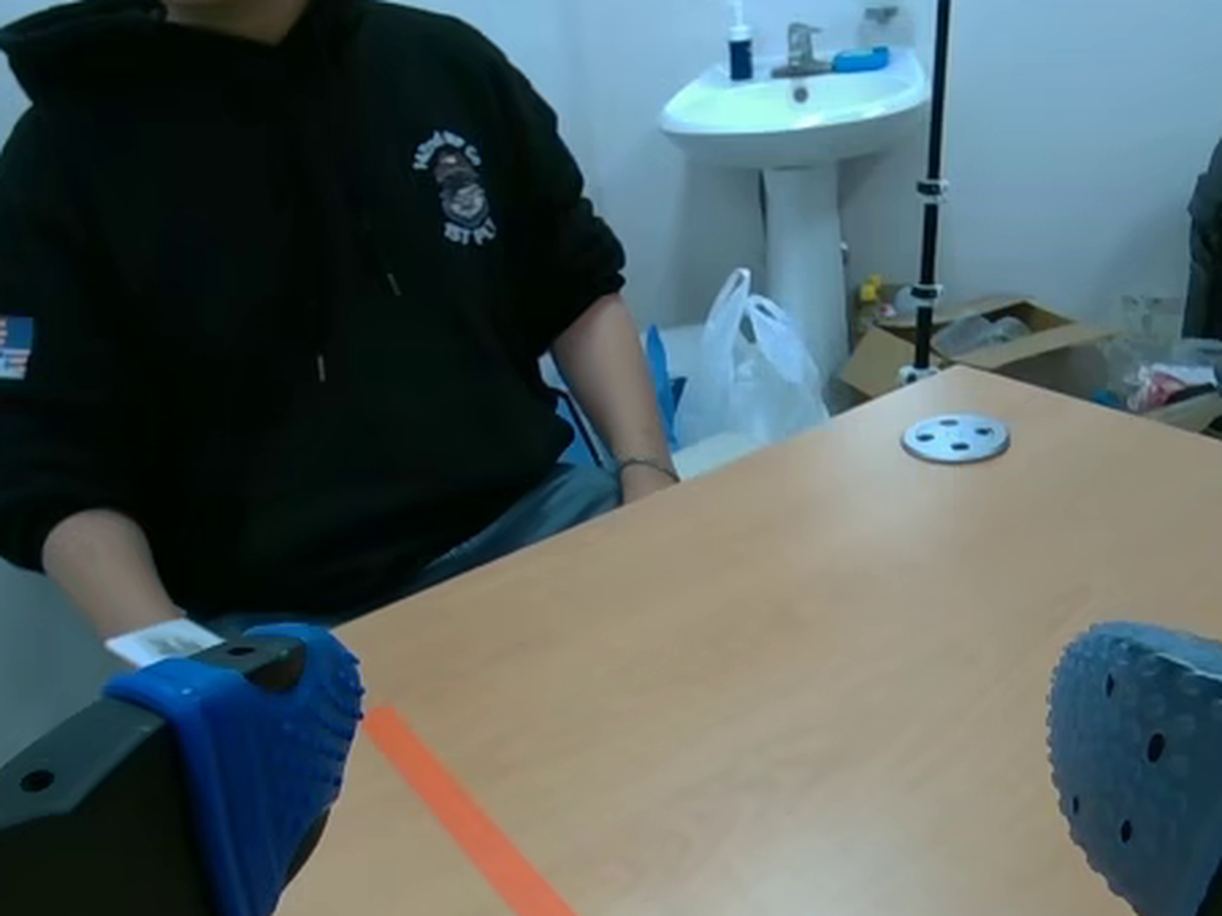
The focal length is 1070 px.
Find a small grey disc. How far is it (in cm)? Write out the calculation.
Pixel: (952, 437)
Edge pixels: (903, 439), (1009, 439)
Apparent size = 1009 - 903 = 106 px
Actual size ~ 7.6 cm
Distance = focal length * actual size / apparent size = 1070 * 7.6 / 106 = 76.7 cm
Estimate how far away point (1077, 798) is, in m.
0.12
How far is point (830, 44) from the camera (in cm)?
235.1
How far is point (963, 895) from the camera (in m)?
0.44
